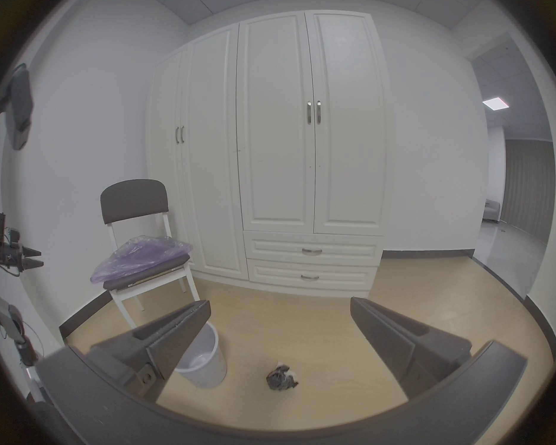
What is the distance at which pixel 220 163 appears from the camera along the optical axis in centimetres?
79.3

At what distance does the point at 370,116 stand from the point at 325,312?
1062 mm

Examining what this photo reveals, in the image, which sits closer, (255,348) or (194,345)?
(194,345)

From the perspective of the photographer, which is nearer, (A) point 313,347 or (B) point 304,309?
(A) point 313,347

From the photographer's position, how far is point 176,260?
0.566 metres

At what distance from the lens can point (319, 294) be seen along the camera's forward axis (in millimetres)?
920

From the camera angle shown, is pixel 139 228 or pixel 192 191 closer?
pixel 192 191

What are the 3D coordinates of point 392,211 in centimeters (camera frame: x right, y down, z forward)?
(101.9, -9.9, 118.2)

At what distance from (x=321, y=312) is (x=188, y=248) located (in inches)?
31.21

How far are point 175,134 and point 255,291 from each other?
1.167m

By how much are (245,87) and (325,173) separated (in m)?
0.620

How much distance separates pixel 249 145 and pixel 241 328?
0.959 meters

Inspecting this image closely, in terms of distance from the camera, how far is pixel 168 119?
0.769m

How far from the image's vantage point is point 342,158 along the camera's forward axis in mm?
666

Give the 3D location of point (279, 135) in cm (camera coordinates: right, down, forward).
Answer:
(1.0, -42.3, 69.2)

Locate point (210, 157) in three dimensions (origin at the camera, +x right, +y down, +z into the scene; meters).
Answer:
(-0.382, -0.371, 0.794)

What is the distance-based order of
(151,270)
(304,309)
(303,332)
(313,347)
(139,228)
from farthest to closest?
(139,228) → (304,309) → (303,332) → (313,347) → (151,270)

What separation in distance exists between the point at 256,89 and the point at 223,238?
0.870m

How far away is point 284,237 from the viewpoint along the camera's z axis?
0.841 meters

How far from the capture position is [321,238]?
79.7 cm

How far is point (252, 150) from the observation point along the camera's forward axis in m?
0.741

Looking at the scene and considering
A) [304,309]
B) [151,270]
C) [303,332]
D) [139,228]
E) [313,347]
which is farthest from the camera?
[139,228]

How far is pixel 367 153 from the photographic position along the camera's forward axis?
2.073 feet
